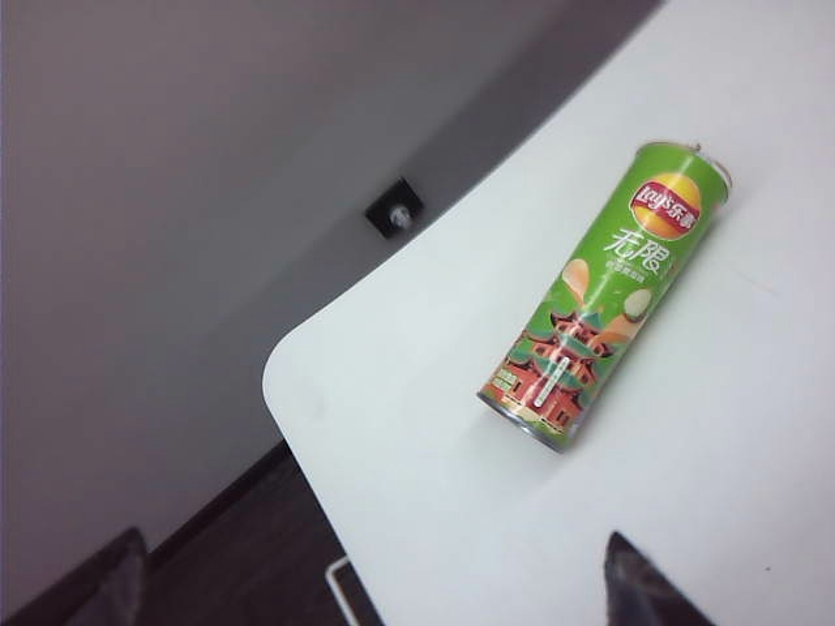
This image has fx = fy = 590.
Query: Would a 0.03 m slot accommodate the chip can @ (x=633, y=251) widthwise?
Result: No
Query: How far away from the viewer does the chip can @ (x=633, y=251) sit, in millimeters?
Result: I'd estimate 368 mm.
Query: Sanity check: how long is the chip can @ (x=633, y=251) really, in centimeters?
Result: 21 cm, roughly.
